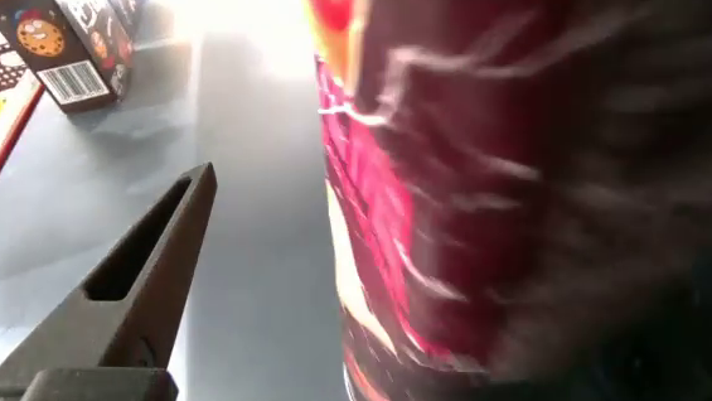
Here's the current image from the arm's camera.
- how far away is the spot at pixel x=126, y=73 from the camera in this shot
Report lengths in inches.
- about 13.4 inches
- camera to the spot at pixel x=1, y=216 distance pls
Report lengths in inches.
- about 9.9 inches
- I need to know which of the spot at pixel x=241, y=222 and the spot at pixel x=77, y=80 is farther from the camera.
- the spot at pixel x=77, y=80
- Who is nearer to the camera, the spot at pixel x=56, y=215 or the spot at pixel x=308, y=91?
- the spot at pixel x=56, y=215
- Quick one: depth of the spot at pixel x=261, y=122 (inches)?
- about 11.8 inches
